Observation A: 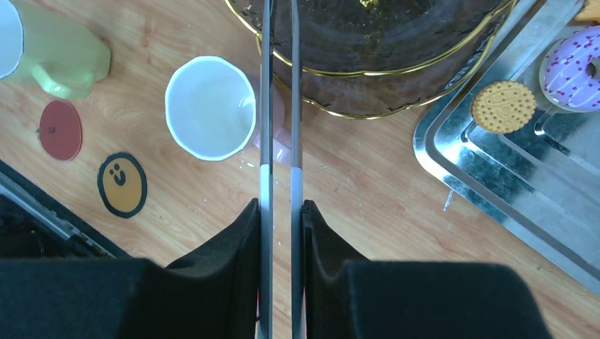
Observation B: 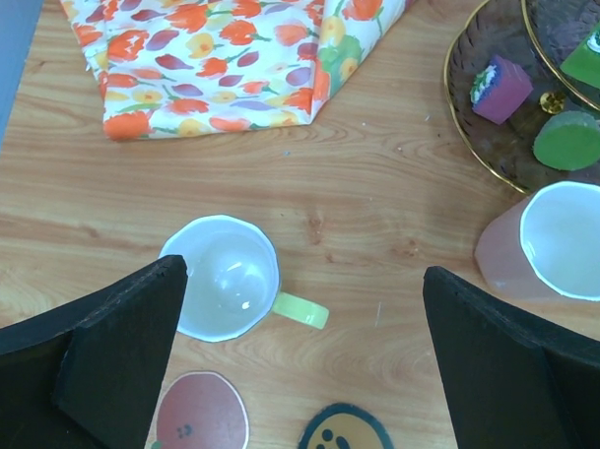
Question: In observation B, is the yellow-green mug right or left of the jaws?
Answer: left

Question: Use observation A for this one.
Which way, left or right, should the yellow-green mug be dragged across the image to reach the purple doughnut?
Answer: right

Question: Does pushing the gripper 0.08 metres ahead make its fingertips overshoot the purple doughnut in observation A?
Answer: no

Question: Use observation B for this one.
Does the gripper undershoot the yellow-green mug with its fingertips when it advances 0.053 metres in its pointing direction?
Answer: yes

